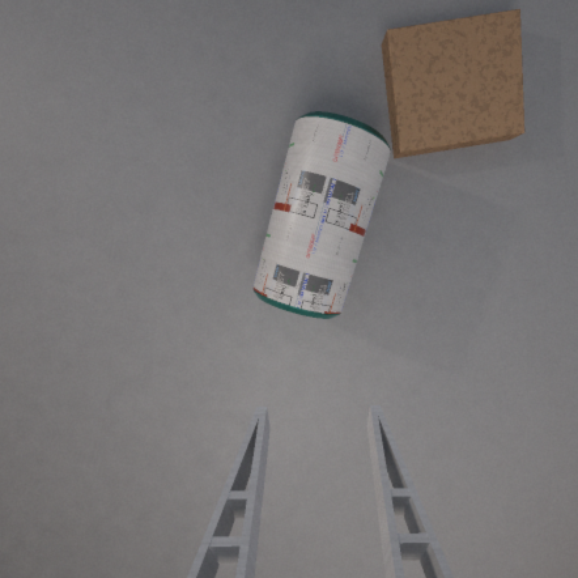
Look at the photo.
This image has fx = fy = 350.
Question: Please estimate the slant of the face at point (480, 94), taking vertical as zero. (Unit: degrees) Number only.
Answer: 90

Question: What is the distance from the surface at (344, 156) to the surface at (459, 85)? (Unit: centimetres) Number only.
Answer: 11.1

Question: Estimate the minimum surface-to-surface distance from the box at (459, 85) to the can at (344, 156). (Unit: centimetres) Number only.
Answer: 1.3

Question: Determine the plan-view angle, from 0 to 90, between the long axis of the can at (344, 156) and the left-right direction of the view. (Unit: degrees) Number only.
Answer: 75

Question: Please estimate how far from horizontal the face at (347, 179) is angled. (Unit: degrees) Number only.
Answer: 15

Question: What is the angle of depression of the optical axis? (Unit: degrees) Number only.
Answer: 82

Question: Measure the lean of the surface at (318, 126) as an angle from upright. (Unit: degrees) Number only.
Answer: 59

